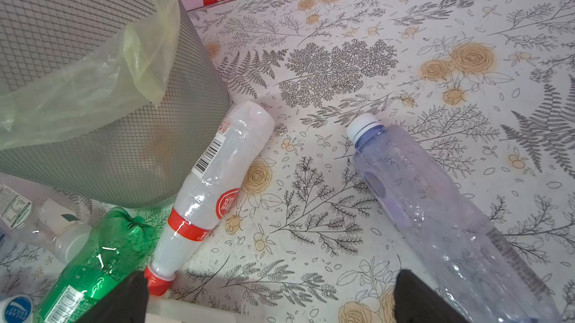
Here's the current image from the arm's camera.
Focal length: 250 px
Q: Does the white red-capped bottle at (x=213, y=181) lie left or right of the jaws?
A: Left.
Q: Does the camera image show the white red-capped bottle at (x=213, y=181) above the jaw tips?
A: Yes.
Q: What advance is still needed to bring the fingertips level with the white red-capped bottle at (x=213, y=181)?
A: 14.9 centimetres.
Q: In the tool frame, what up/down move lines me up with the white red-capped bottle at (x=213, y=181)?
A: 5.9 centimetres down.
